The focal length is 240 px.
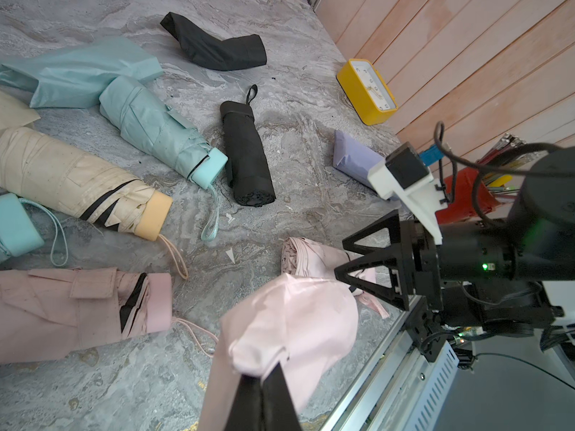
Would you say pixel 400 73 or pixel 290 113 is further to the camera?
pixel 400 73

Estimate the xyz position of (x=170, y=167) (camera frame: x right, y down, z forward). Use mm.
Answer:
(-155, -59, 304)

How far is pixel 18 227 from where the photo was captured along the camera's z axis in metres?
0.19

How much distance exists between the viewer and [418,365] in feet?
1.31

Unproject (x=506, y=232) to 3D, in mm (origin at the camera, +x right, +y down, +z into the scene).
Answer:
(199, 15, 246)

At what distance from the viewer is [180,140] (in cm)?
28.2

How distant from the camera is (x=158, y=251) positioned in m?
0.26

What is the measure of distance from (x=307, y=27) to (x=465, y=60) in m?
0.36

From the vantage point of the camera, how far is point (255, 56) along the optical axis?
0.42m

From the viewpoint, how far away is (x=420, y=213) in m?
0.24

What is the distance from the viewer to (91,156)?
8.88 inches

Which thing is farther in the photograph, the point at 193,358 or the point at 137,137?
the point at 137,137

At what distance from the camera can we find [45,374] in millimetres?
181

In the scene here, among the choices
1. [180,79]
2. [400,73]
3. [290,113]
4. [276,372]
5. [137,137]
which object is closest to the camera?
[276,372]

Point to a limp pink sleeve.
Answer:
[288, 324]

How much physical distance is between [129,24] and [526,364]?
945 mm

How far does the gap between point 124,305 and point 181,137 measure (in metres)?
0.18

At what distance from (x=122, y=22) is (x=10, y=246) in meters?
0.34
